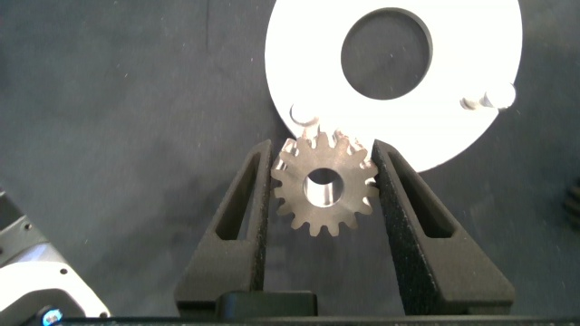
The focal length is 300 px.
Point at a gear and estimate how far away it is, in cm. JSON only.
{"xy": [314, 186], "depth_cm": 11.7}
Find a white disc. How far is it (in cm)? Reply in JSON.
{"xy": [421, 121], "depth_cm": 16.4}
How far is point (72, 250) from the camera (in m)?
0.221
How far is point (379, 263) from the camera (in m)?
0.190
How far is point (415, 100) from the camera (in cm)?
16.2
